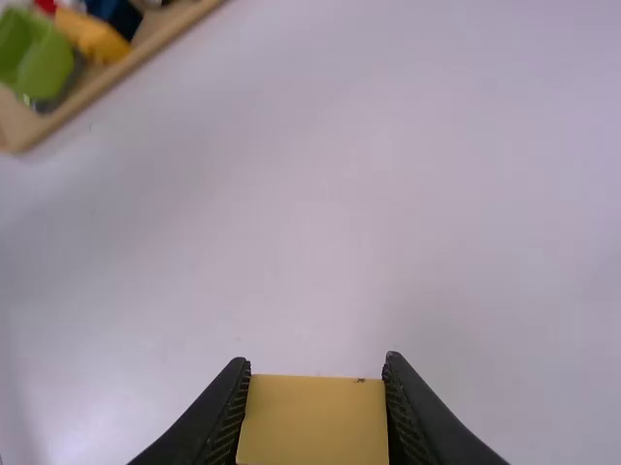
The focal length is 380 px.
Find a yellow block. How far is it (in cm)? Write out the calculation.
Position in the image: (303, 420)
Opposite edges: (245, 419), (386, 419)
Size in pixels = 386 - 245 = 141 px
Real size ≈ 3.1 cm
Depth = focal length × real size / size in pixels = 380 × 3.1 / 141 = 8.4 cm
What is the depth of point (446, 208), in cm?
24.9
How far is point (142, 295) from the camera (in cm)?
29.7
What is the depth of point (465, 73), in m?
0.26
